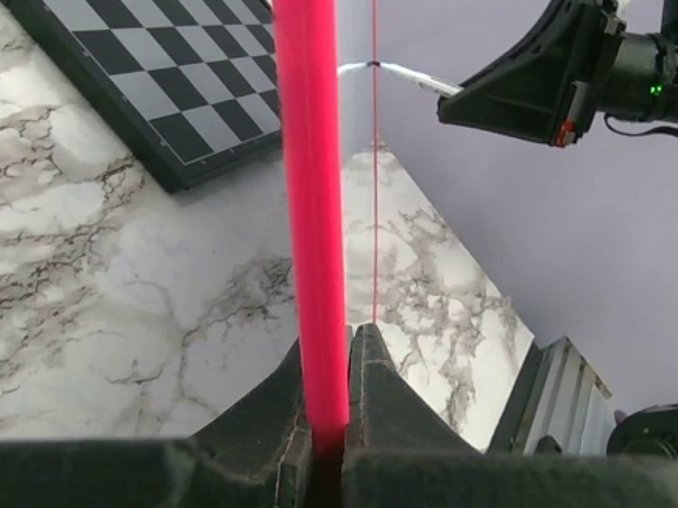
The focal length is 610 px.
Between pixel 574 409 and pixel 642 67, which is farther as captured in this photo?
pixel 574 409

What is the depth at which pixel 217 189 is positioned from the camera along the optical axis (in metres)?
0.427

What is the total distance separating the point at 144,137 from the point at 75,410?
0.174 metres

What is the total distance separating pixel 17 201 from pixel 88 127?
0.277 feet

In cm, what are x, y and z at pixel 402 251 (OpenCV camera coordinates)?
(6.1, -0.2, 57.6)

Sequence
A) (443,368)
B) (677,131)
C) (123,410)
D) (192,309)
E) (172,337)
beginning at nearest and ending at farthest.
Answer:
(123,410), (172,337), (192,309), (677,131), (443,368)

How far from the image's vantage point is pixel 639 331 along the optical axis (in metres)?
0.688

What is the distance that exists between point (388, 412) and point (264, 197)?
1.262 feet

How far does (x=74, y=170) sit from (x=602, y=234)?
557mm

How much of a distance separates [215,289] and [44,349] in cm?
11.4

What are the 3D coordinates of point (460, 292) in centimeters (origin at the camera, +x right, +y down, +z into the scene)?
(12.4, 3.9, 61.5)

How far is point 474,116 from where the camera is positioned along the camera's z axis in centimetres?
44.1

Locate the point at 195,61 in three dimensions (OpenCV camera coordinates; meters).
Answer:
(-0.107, -0.144, 0.463)

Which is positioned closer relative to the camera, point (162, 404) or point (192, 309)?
point (162, 404)

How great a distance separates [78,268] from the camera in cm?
30.8

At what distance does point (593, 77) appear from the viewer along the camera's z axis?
399 mm

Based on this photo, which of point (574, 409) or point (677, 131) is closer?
point (677, 131)

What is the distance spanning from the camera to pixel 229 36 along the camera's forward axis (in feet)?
1.735

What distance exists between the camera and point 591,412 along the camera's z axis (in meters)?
0.669

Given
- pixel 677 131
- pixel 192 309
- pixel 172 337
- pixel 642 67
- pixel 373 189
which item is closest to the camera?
pixel 172 337

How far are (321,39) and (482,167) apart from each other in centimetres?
68.0

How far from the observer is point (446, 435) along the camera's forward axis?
0.266ft

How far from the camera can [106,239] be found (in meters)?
0.332
